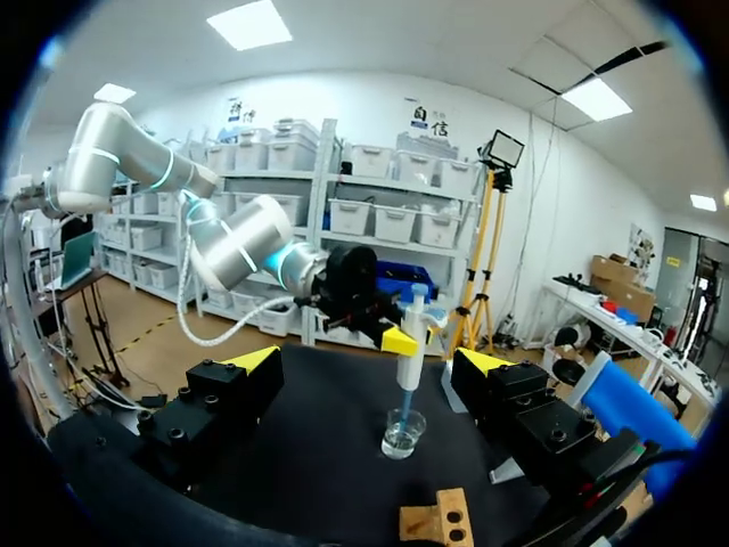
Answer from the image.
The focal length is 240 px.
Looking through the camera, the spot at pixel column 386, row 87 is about 189.8 centimeters away.
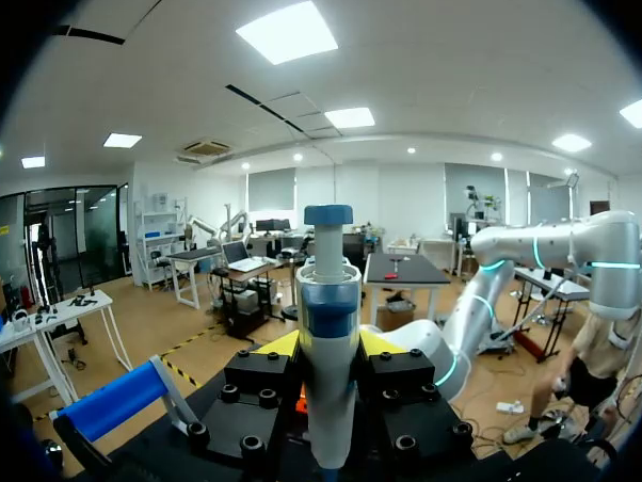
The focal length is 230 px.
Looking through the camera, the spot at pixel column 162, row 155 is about 341.5 centimeters away.
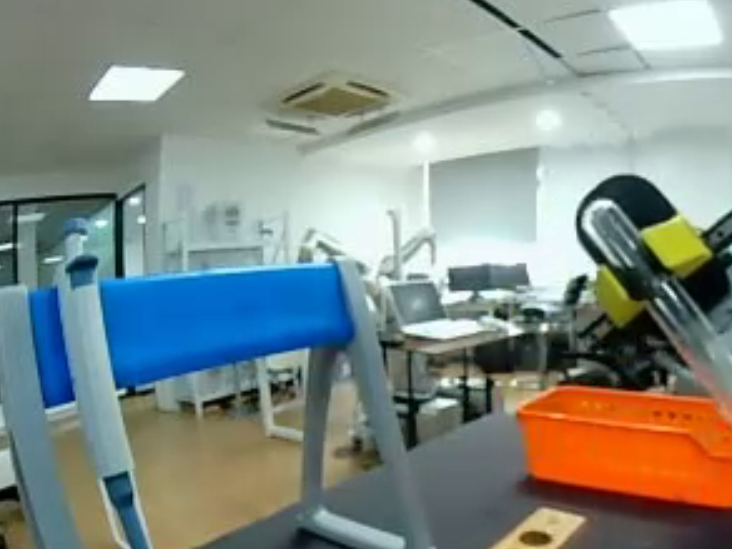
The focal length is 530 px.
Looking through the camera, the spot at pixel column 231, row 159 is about 521.7 centimeters away.
